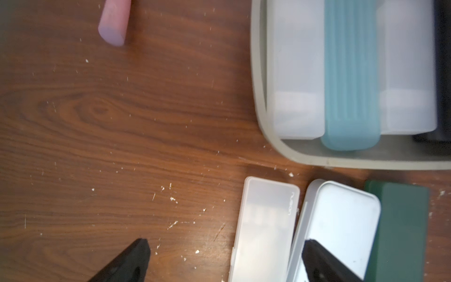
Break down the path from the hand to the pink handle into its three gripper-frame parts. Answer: Go 13.0 cm left, 12.7 cm up and 16.3 cm forward.
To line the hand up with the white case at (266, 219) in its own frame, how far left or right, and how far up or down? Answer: In gripper coordinates, pointing the fingers straight at the white case at (266, 219) calls for a shift of 5.2 cm right and 7.7 cm down.
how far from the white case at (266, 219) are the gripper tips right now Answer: Roughly 12.2 cm.
